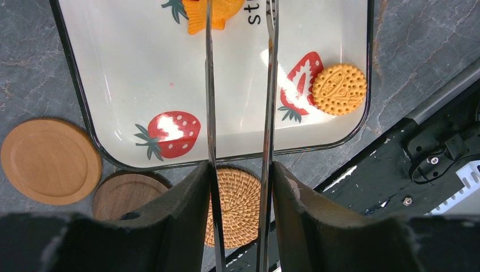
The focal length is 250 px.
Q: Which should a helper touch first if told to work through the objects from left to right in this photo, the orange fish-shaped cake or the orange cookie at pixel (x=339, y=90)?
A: the orange fish-shaped cake
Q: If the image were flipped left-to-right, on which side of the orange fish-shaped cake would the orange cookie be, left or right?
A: left
